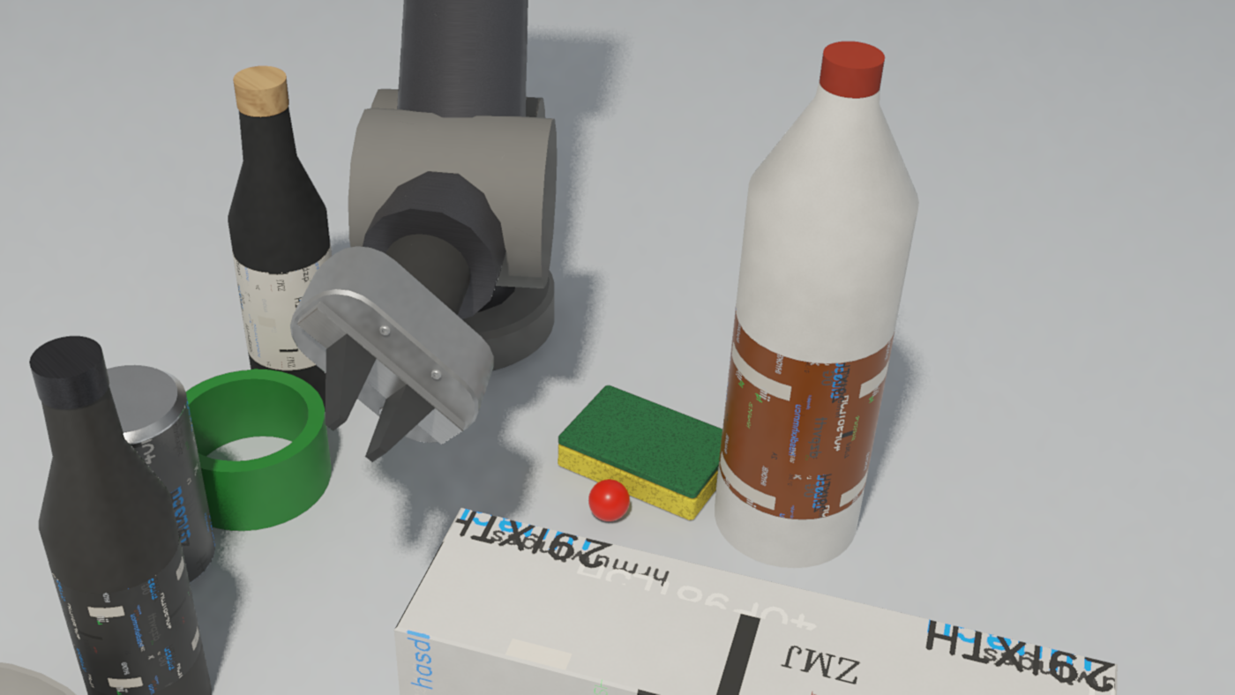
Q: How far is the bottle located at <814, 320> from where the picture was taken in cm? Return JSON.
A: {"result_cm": 74.0}
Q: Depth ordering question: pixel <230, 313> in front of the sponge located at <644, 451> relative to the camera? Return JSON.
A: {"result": false}
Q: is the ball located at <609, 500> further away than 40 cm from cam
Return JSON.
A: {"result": true}
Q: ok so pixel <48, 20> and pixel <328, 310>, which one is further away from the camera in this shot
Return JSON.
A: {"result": "pixel <48, 20>"}
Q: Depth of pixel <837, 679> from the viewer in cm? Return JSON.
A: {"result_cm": 40.2}
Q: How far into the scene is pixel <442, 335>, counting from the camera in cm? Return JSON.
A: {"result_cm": 71.0}
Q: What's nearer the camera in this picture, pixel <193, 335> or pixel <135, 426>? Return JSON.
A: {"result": "pixel <135, 426>"}
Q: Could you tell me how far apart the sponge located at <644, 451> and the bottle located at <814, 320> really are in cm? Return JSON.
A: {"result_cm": 19.0}
